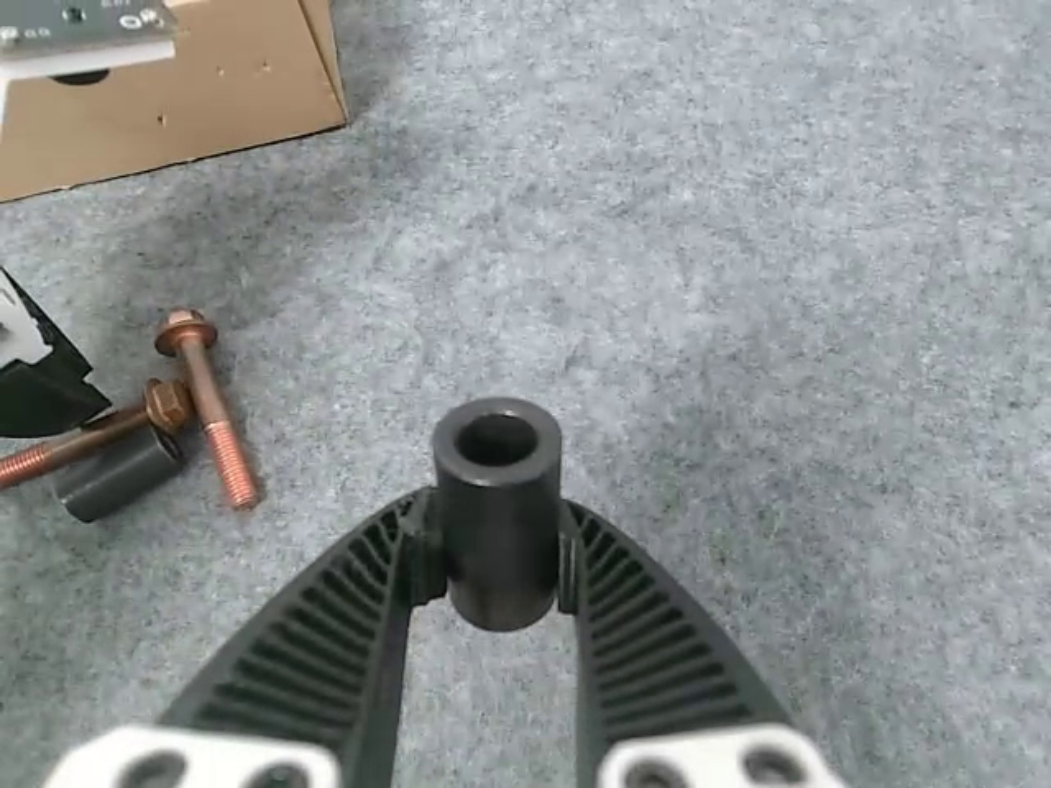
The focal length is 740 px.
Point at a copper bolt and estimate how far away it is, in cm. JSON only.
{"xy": [188, 335], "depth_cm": 25.8}
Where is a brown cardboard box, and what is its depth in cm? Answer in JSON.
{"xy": [250, 77], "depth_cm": 27.8}
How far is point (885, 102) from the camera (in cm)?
30.4
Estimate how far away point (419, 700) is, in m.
0.217
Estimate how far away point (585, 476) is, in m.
0.242
